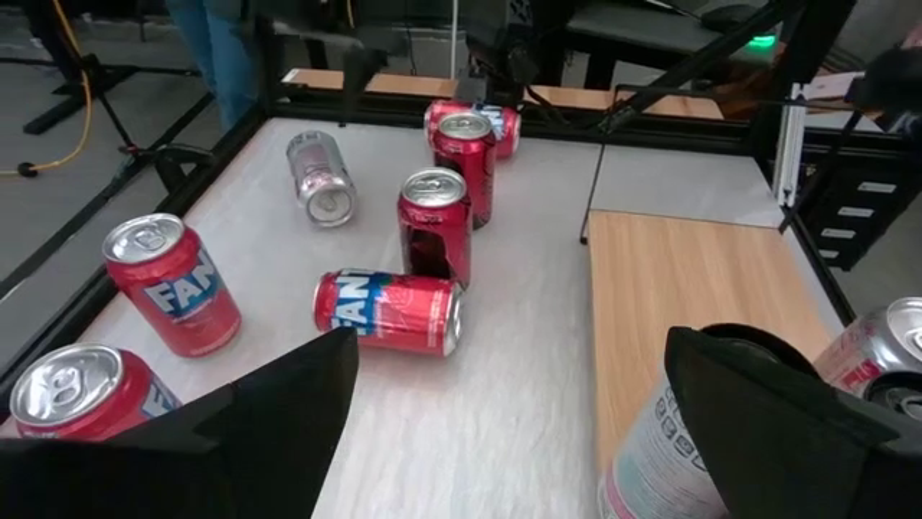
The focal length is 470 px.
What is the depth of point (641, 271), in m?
0.437
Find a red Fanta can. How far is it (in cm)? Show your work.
Pixel: (401, 309)
Endpoints: (315, 300), (460, 320)
Apparent span = √((460 - 315)² + (320 - 300)²) = 146 px
Real span ≈ 12.3 cm
Depth = focal length · real span / apparent span = 470 · 12.3 / 146 = 39.6 cm
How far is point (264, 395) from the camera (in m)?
0.070
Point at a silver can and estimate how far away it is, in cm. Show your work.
Pixel: (324, 188)
Endpoints: (296, 189), (345, 168)
Apparent span = √((345 - 296)² + (189 - 168)²) = 53 px
Real span ≈ 5.8 cm
Depth = focal length · real span / apparent span = 470 · 5.8 / 53 = 51.4 cm
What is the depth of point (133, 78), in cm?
259.6
